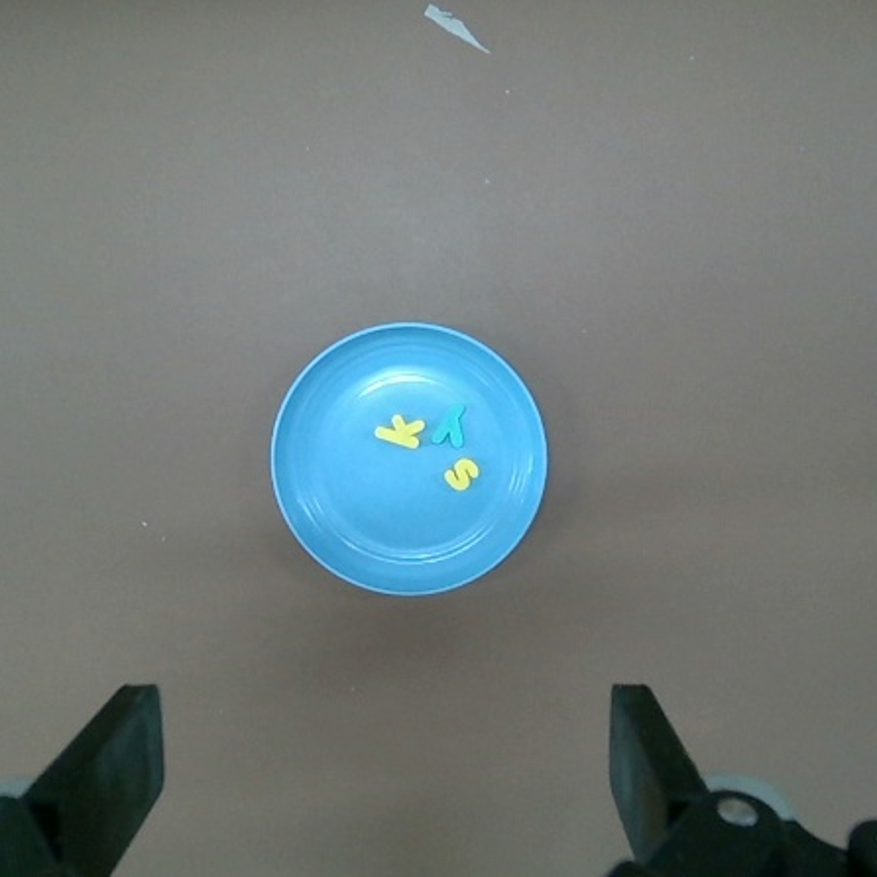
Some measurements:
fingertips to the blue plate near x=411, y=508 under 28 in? Yep
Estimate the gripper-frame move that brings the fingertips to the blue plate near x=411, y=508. 0.3 in left, 1.7 in down, 15.7 in forward
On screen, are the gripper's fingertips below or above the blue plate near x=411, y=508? Below
